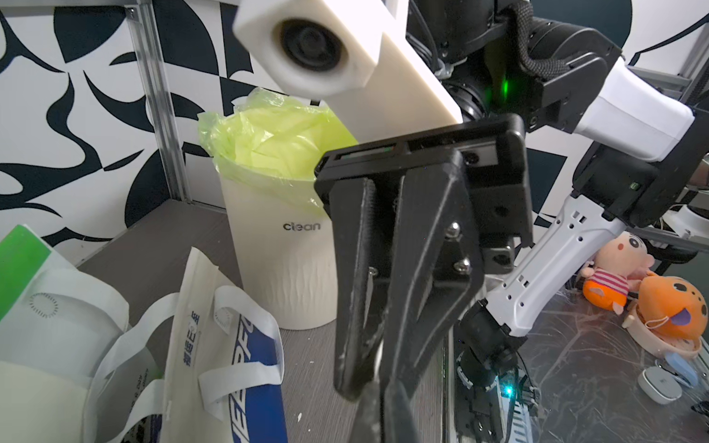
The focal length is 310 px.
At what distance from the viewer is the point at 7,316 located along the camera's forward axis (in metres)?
0.271

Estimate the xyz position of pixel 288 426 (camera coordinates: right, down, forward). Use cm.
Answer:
(-9.1, 27.0, 44.5)

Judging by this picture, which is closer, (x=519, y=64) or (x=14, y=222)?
(x=519, y=64)

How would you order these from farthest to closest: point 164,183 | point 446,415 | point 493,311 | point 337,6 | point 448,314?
1. point 164,183
2. point 446,415
3. point 493,311
4. point 448,314
5. point 337,6

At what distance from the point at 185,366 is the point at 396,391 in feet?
0.751

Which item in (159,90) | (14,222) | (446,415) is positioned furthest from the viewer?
(159,90)

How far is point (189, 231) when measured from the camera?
2.477 ft

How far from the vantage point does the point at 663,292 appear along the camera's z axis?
0.565 m

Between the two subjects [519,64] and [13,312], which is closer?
[519,64]

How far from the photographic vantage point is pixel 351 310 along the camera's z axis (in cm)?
11.3

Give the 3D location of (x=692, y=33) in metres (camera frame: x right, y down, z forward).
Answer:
(0.549, -0.285, 0.466)

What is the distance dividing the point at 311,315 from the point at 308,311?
0.013 m

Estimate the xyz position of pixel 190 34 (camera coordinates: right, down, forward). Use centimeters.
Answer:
(-33.4, -36.0, 67.4)

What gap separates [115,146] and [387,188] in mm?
769

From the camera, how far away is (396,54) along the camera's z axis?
0.112 m

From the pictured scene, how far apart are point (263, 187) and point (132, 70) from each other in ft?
1.746

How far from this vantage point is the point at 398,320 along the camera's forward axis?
0.341 feet

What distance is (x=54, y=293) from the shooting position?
29.5 centimetres

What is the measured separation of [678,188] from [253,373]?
1.601ft

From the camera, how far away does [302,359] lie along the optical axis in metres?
0.526

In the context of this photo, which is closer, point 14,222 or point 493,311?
point 493,311

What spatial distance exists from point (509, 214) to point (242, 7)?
124 mm

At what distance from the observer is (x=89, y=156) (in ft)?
2.120
